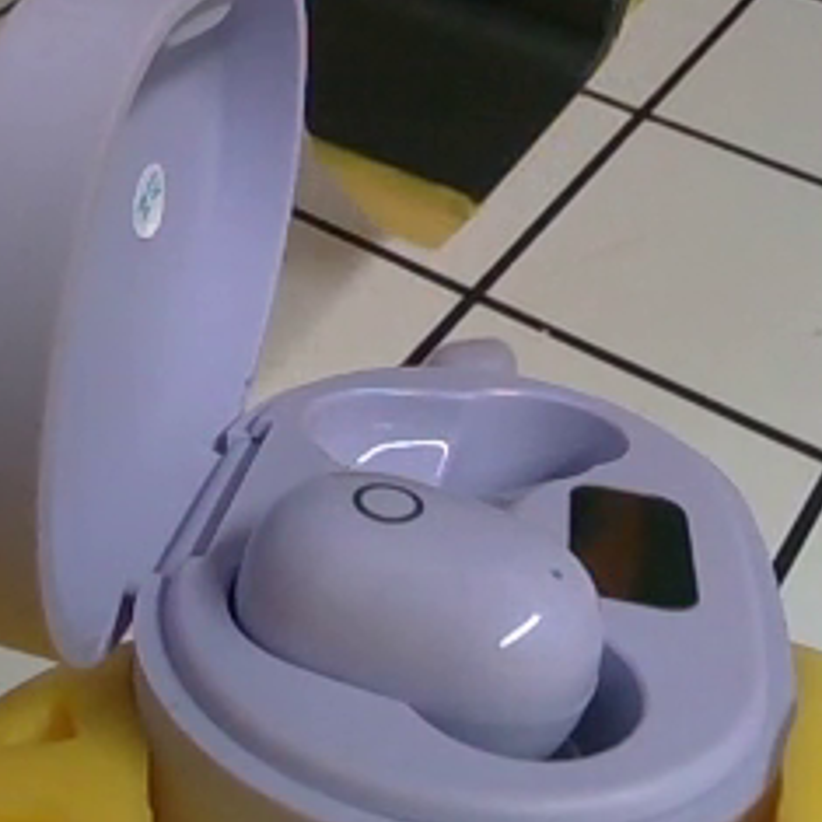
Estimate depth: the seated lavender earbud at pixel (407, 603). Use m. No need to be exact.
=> 0.07 meters.
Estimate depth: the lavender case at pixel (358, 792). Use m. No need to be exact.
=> 0.07 meters.
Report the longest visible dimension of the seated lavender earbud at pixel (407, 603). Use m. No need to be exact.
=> 0.02 meters.
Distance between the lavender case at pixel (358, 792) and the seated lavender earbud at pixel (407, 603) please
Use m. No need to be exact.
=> 0.01 meters.
